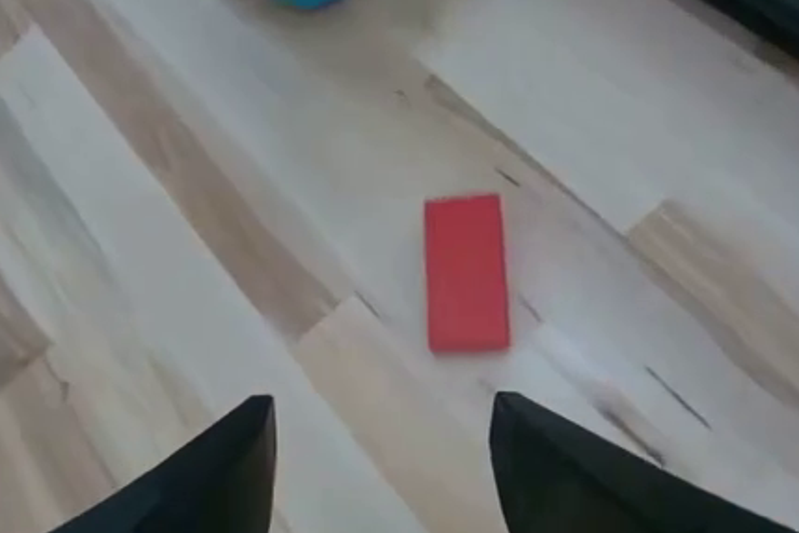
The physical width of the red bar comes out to 0.030 m.
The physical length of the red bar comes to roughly 0.062 m.
